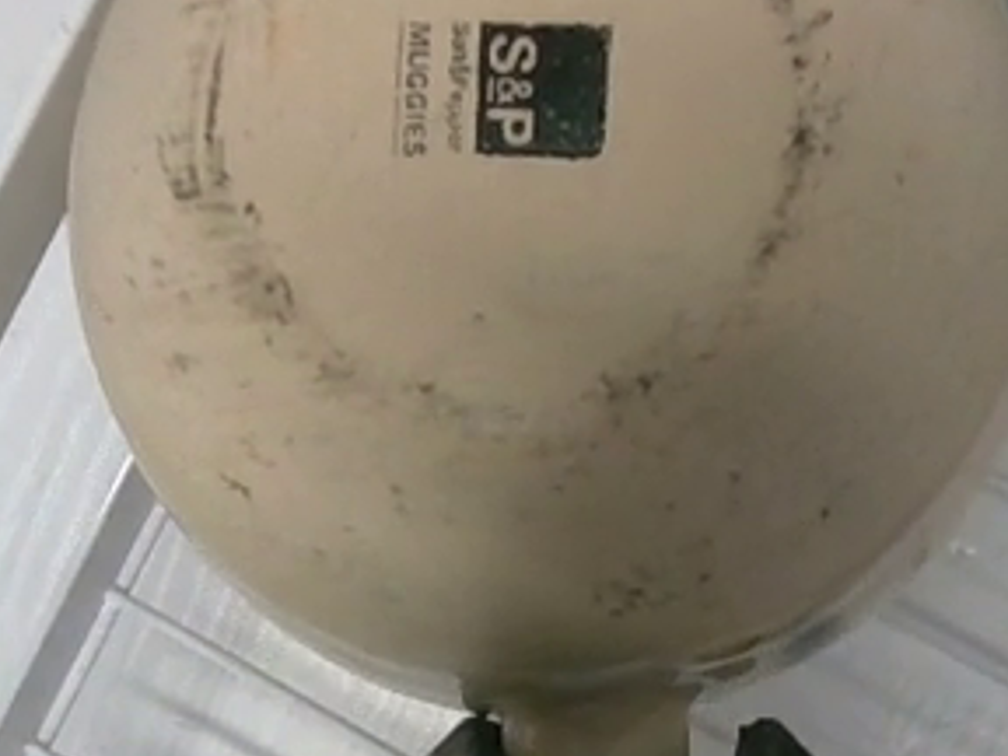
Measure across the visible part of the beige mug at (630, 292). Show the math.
Actual size ≈ 8.3 cm
Edge pixels: (249, 590), (1000, 4)
Size in pixels = sqrt((1000 - 249)^2 + (590 - 4)^2) = 953 px
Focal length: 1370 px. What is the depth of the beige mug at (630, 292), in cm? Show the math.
Distance from the camera = focal length * actual size / size in pixels = 1370 * 8.3 / 953 = 11.9 cm
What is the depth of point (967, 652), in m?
0.24
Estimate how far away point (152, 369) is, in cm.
11.7
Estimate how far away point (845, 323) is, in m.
0.11
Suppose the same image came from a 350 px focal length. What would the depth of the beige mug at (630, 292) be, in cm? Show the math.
Distance from the camera = focal length * actual size / size in pixels = 350 * 8.3 / 953 = 3.0 cm
